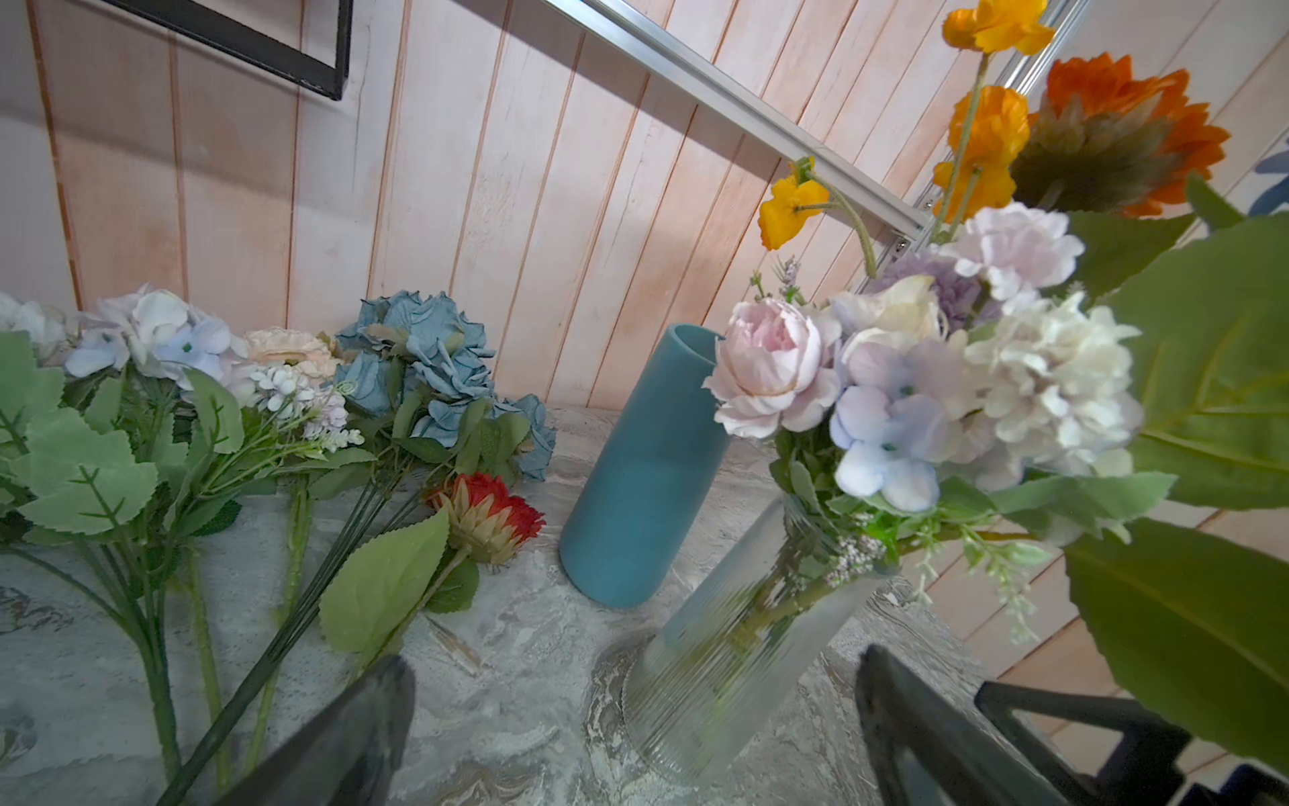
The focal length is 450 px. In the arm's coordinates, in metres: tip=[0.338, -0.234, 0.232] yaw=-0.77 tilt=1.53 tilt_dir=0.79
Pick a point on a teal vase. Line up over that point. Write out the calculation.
Teal vase: at (637, 473)
Going straight down, the gripper lands: below the picture
Offset right in the picture ≈ 0.046 m
Offset up in the picture ≈ 0.207 m
Picture right, in the arm's axes = (cos(yaw), sin(yaw)) = (cos(-0.77), sin(-0.77)) = (0.718, -0.696)
Picture up, in the arm's axes = (-sin(yaw), cos(yaw)) = (0.696, 0.718)
Move = offset right × picture right + offset up × picture up = 0.046 × (0.718, -0.696) + 0.207 × (0.696, 0.718) = (0.177, 0.117) m
New position = tip + move = (0.338, -0.234) + (0.177, 0.117) = (0.515, -0.117) m
Length of the move = √(0.177² + 0.117²) = 0.212 m
Lined up before moving (within 0.02 m)? 0.212 ≥ 0.02, so no
